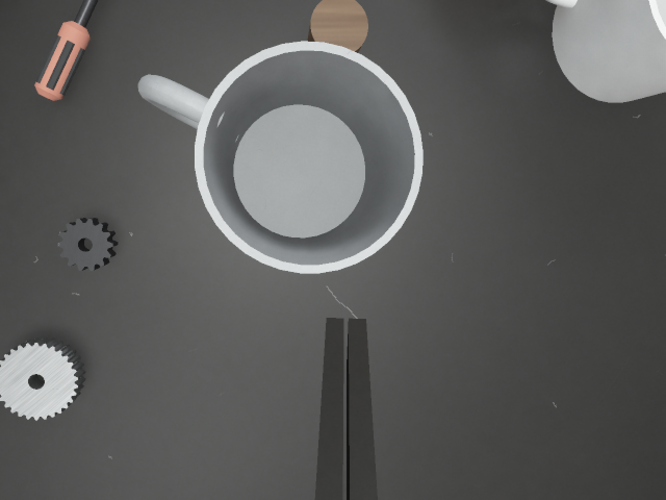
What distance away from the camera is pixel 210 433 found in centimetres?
30.6

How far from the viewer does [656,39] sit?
9.02 inches

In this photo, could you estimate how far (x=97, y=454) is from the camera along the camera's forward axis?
0.985 ft

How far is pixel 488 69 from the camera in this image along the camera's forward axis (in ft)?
0.98

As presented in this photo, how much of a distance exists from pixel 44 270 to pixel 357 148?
187 millimetres

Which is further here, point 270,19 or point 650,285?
point 650,285

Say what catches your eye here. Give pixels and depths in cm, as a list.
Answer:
- mug (302, 154): 28.9 cm
- cylinder (339, 24): 24.9 cm
- gear (78, 247): 27.8 cm

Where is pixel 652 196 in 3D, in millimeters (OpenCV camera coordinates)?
(196, -33, 316)

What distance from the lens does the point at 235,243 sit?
7.12 inches

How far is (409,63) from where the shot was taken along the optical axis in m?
0.29

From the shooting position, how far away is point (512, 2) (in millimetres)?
295

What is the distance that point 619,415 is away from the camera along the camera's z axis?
330 mm

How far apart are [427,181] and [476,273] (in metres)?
0.06

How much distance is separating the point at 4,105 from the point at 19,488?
21.6 cm

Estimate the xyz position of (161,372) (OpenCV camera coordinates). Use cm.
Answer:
(-9.9, 7.1, 29.9)

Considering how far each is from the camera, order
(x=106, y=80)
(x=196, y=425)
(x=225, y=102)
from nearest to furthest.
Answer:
(x=225, y=102)
(x=106, y=80)
(x=196, y=425)

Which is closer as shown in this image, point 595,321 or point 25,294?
point 25,294

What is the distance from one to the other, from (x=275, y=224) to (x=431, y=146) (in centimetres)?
10.1
